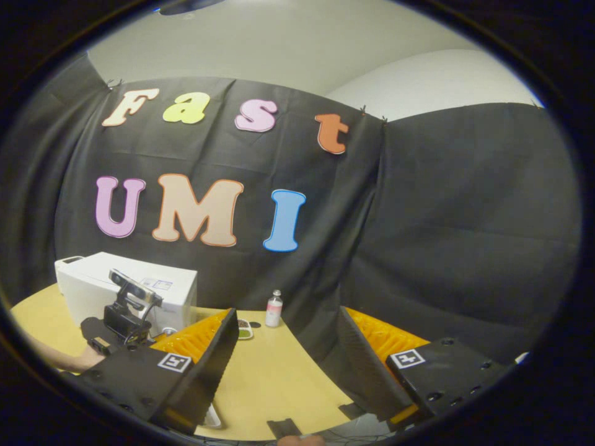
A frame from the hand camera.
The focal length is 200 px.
If I drew a straight line from the bottle @ (273, 308) to point (349, 271), how long would it be? Tell me briefly.
~465 millimetres
which of the plate @ (245, 331) and point (310, 168) does the camera see from farther away
Answer in a sentence.
Point (310, 168), it's more distant.
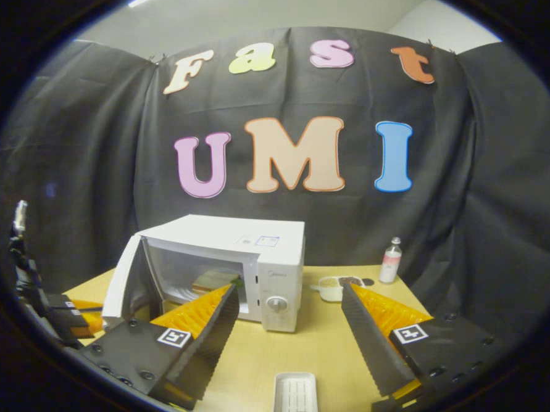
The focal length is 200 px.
If I drew a straight line from the microwave @ (270, 256) to the small bottle @ (391, 261), how long would it be? Tell me briefly.
~450 millimetres
which of point (218, 346) and point (330, 338) does the camera see from farther away
Answer in a sentence.
Point (330, 338), it's more distant.
